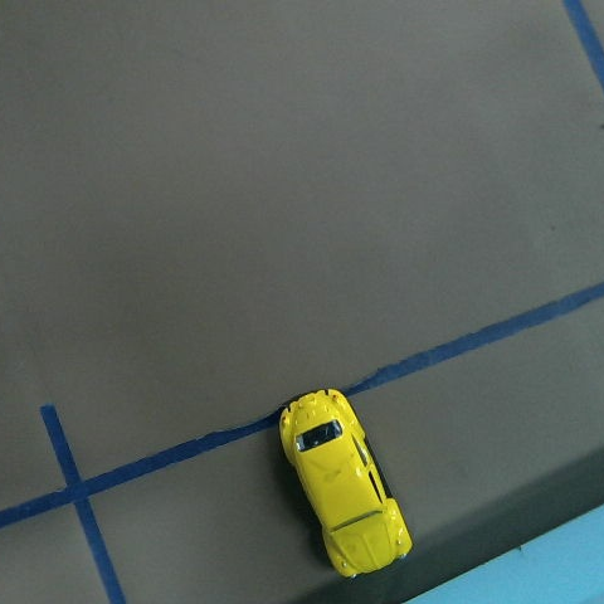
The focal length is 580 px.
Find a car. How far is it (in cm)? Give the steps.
Location: (366, 535)
Edge pixels: (305, 394), (379, 567)
Size in the image = √((379 − 305)² + (567 − 394)²) = 188 px
Real size ≈ 10.5 cm
Distance = focal length × real size / size in the image = 580 × 10.5 / 188 = 32.4 cm
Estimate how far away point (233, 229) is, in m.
0.363
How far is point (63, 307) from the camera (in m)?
0.371
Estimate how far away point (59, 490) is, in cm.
36.7
